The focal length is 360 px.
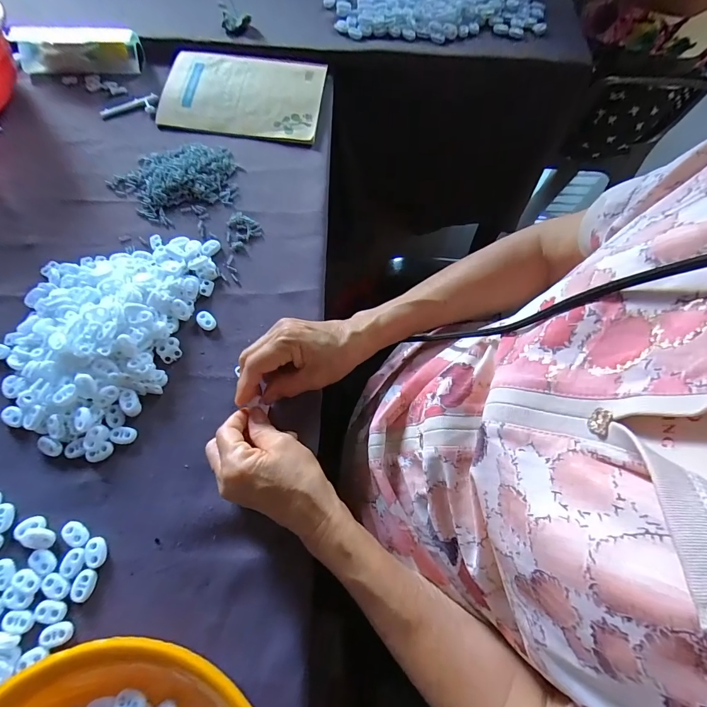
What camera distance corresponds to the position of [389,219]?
2.641 feet

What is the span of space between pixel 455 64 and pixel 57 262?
591 millimetres

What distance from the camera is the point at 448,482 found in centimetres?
24.6

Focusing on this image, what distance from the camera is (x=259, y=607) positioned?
0.287m

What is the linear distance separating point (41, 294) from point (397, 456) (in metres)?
0.395

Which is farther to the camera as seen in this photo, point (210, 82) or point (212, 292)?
point (210, 82)

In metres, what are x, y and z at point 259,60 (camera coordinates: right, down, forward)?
(-0.134, -0.417, 0.514)

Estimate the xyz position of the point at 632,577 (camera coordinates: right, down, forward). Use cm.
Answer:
(10.4, 8.4, 13.5)

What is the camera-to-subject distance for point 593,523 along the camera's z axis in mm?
153

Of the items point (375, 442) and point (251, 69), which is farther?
point (251, 69)

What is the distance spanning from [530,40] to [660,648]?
0.727 meters

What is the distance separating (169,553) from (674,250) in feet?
1.299

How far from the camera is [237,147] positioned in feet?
1.525

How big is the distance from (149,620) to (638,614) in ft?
1.073

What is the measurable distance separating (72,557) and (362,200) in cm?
71.2

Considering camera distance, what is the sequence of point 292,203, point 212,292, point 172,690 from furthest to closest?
point 292,203
point 212,292
point 172,690

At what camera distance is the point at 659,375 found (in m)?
0.159

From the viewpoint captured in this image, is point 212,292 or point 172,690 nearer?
point 172,690

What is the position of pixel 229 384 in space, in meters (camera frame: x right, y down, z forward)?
(-0.122, 0.030, 0.353)

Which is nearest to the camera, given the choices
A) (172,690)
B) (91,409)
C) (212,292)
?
(172,690)

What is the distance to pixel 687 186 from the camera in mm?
197

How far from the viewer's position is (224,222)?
0.424 meters

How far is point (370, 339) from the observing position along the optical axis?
1.090 feet
